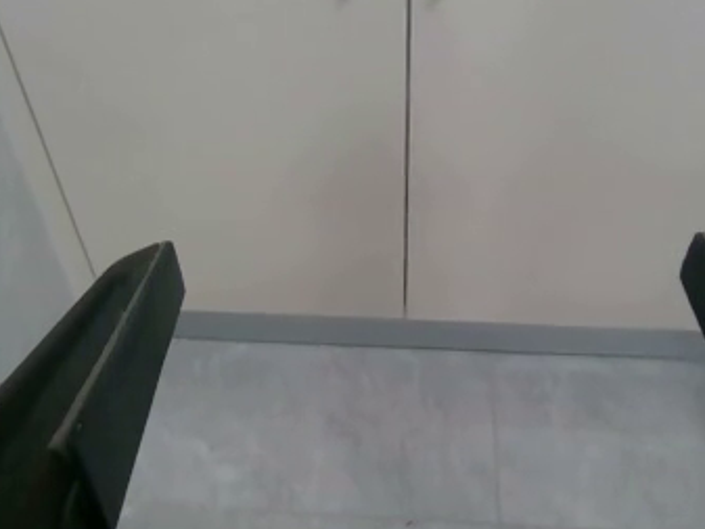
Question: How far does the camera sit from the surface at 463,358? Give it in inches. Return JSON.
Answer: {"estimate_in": 38.8}

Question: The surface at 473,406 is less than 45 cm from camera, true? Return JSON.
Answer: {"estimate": false}

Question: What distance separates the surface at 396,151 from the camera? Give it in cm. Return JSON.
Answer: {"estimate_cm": 73.3}

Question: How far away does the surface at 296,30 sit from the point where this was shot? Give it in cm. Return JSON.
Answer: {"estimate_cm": 65.5}

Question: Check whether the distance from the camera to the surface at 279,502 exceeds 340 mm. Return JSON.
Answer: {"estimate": true}

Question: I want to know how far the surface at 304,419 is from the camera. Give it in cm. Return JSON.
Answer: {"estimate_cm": 92.1}

